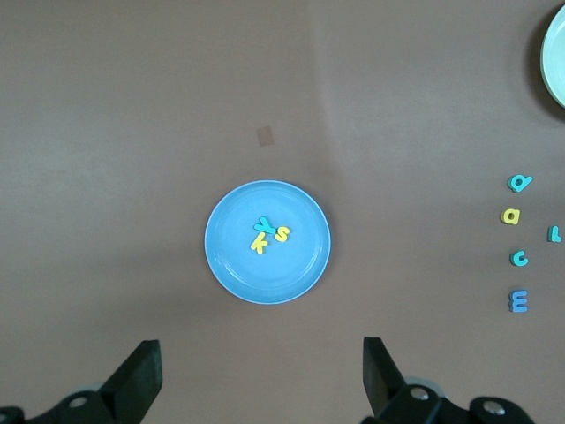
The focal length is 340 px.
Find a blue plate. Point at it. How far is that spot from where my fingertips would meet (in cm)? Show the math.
Where the fingertips would meet: at (263, 345), depth: about 16.4 cm
Blue plate: at (239, 266), depth: about 55.7 cm
Ahead = object depth - fingertip depth = 55.7 - 16.4 = 39.3 cm
Right of the fingertips: about -6.4 cm
Down from the fingertips: about 2.0 cm
Straight-line distance = sqrt(ahead^2 + right^2 + down^2) = sqrt(39.3^2 + (-6.4)^2 + 2.0^2) = 39.9 cm
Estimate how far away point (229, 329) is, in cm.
57.6
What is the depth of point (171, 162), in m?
0.55
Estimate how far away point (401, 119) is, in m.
0.54
